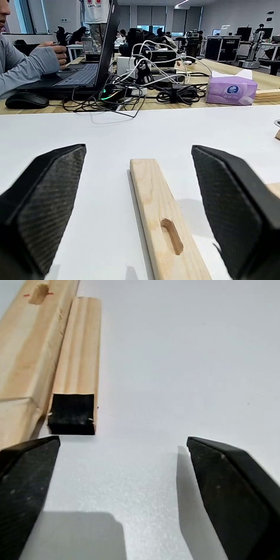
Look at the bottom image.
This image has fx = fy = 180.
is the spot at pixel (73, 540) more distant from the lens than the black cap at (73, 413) no
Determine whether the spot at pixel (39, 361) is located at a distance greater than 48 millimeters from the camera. yes
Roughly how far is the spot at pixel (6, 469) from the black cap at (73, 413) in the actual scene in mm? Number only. 50
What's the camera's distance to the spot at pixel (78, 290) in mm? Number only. 183
